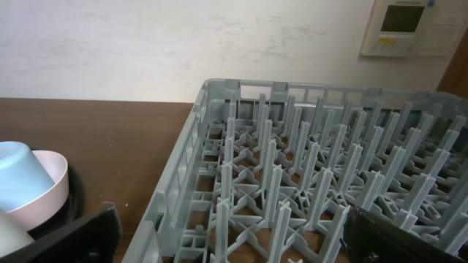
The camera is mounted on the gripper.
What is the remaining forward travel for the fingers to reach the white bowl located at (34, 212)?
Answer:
5.0 inches
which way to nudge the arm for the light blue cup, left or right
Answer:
left
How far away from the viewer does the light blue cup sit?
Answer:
10.3 inches
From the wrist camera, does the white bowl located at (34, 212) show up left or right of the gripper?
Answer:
left
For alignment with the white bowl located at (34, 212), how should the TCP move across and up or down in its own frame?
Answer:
left: 8.7 inches; down: 4.8 inches
